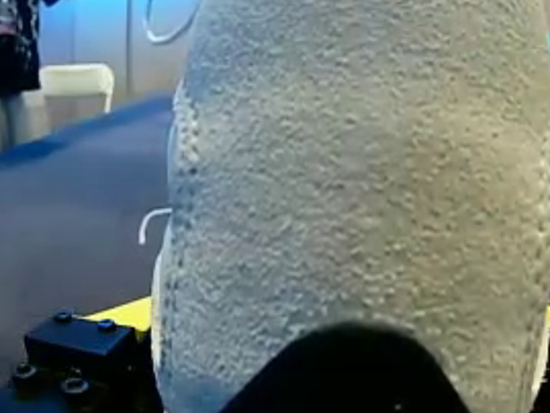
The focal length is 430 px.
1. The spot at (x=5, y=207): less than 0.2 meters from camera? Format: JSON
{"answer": false}
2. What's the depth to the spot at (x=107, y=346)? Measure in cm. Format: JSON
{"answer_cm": 7.8}
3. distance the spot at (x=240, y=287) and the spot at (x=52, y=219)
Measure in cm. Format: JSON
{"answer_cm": 23.2}
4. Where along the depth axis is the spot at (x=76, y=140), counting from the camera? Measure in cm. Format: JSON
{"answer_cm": 44.9}
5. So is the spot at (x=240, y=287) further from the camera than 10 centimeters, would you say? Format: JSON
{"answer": false}
